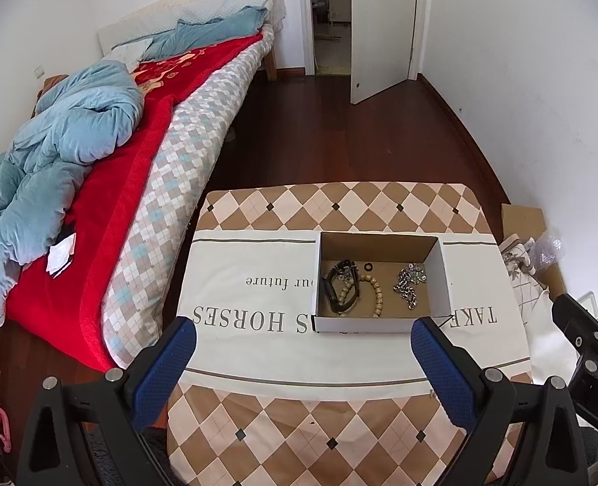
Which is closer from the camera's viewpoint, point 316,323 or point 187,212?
point 316,323

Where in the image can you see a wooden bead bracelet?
(378, 294)

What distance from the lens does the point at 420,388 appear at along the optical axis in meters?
0.294

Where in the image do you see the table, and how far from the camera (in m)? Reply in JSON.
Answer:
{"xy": [257, 276], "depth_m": 0.409}

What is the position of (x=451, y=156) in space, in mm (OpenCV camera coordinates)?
(817, -465, 1205)

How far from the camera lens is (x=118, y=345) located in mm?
351

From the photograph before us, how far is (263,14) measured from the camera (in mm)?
1263

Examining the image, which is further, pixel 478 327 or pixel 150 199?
pixel 150 199

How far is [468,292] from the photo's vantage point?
0.361 metres

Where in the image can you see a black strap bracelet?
(337, 289)

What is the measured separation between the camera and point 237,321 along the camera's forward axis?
37.1 cm

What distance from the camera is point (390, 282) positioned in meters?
0.385

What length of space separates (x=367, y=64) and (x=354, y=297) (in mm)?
1598

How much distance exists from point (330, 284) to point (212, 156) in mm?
499

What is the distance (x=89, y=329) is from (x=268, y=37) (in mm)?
1678

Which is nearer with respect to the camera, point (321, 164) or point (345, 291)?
point (345, 291)

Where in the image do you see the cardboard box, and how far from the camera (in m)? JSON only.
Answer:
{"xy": [380, 324], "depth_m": 0.306}

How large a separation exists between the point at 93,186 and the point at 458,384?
2.472 feet

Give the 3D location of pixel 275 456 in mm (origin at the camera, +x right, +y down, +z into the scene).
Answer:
(-31, 275, 260)

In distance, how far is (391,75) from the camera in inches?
62.80

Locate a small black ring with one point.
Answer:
(368,268)

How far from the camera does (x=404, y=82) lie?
1.739 metres

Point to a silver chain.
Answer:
(408,285)
